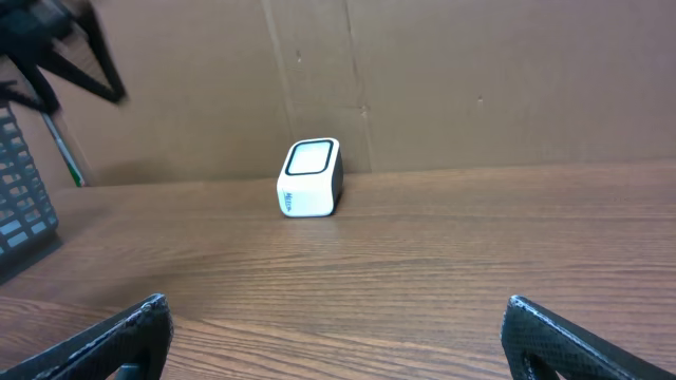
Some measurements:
Sideways distance, fingertips to the white barcode scanner at column 311, row 175 (mm)?
Answer: left by 39 mm
how far till the fingertips are even with the white barcode scanner at column 311, row 175
Use mm.
Answer: 414 mm
